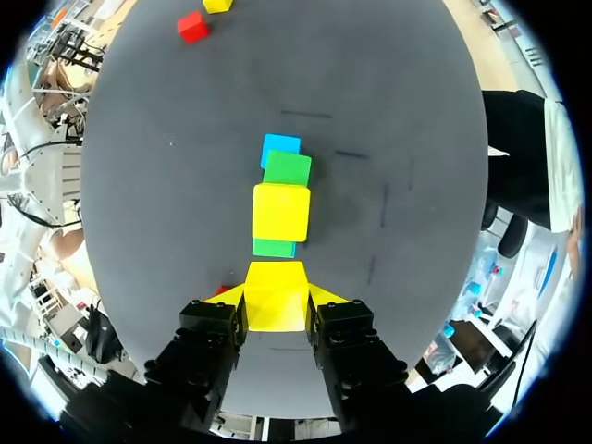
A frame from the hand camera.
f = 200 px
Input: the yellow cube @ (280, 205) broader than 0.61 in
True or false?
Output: true
